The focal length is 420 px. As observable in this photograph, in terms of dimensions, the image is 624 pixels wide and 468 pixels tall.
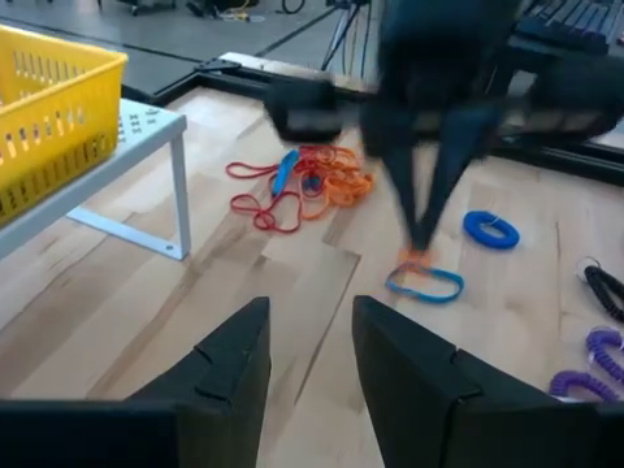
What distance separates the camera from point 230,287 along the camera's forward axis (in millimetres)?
361

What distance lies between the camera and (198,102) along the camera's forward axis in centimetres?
64.7

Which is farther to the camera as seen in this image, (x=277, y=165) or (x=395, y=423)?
(x=277, y=165)

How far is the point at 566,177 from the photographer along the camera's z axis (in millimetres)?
567

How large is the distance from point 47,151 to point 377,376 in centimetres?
19.6

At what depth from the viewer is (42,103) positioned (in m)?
0.183

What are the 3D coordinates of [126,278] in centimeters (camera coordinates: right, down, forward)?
(-16.2, 3.9, 35.4)

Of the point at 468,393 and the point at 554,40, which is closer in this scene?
the point at 468,393

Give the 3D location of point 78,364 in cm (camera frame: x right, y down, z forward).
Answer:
(-16.8, 9.4, 28.8)

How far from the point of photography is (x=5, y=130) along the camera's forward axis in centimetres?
17.2

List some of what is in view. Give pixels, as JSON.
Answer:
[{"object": "thin orange rubber band", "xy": [414, 259]}]

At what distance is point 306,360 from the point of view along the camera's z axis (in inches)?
12.36

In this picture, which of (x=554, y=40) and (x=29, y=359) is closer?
(x=29, y=359)

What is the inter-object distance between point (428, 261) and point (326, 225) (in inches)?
4.17

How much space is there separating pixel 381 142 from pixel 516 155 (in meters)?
0.421

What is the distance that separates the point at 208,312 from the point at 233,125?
0.340 metres

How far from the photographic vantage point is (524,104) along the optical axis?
0.232 m

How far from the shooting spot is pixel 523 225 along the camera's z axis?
0.477 metres
